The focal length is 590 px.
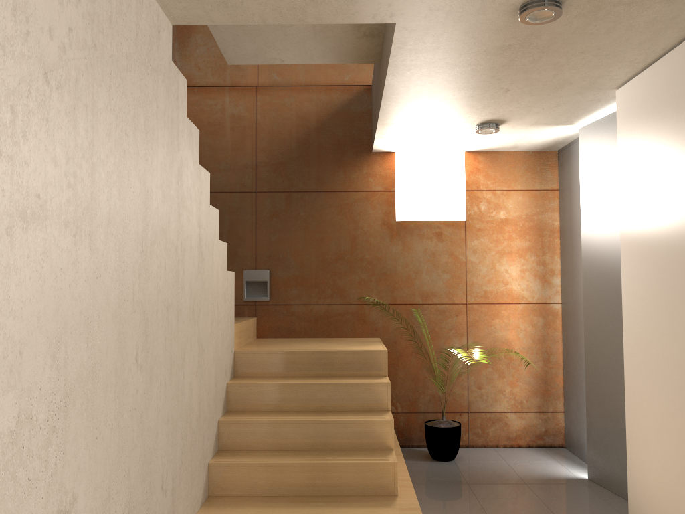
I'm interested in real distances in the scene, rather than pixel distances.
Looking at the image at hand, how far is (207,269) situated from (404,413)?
2494 mm

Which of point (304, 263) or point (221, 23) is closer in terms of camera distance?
point (221, 23)

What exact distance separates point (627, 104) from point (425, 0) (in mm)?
1609

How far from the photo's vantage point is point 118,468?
2.00 meters

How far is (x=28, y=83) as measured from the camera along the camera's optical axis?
145cm

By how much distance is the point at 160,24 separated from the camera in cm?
248

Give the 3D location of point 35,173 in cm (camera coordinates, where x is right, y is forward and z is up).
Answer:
(-76, 148, 21)

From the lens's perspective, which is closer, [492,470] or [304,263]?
[492,470]

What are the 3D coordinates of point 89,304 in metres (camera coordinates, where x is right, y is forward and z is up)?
(-0.76, 1.79, -0.14)

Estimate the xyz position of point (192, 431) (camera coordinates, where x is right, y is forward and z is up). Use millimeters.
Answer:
(-748, 2967, -872)

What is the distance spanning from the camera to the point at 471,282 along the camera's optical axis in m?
5.08

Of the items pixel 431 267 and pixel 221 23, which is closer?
pixel 221 23

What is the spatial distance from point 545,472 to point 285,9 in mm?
3620

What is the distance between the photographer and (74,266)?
5.53ft

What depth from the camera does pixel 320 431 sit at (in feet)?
11.6

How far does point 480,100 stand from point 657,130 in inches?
41.9

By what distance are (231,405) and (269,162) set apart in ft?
7.27

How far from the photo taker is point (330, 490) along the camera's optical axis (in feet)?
10.7

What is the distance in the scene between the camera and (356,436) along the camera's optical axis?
353cm

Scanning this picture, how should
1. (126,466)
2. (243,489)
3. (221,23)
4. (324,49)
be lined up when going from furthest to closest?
(324,49)
(243,489)
(221,23)
(126,466)

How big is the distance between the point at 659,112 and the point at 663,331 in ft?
3.67

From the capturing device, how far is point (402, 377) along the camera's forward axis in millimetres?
5036

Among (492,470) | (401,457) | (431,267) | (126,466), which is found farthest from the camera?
(431,267)
